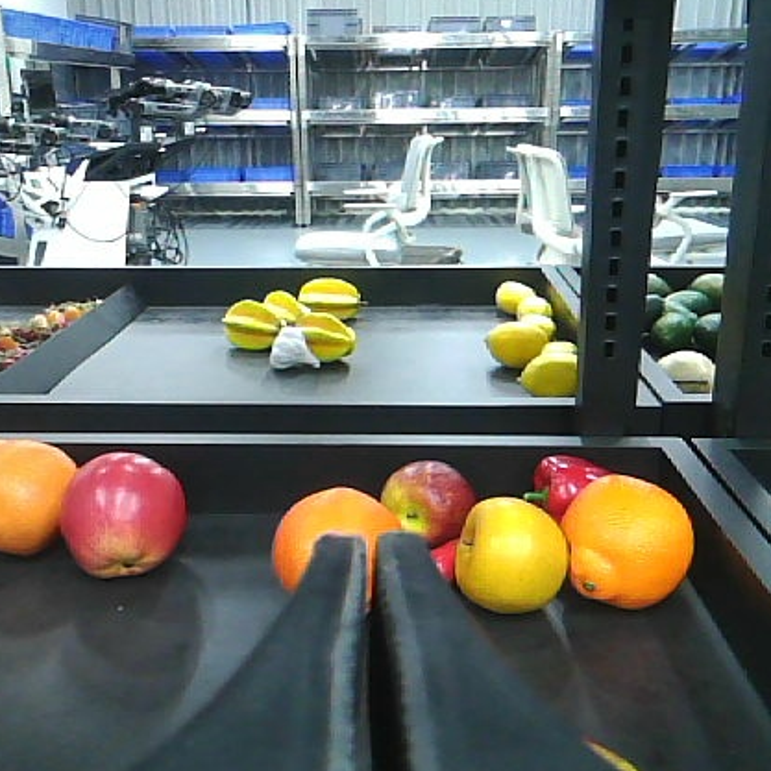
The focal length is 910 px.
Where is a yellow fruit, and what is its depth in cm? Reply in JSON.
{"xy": [250, 322], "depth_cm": 134.9}
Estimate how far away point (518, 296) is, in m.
1.489
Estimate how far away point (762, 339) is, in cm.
80.2
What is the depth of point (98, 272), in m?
1.618
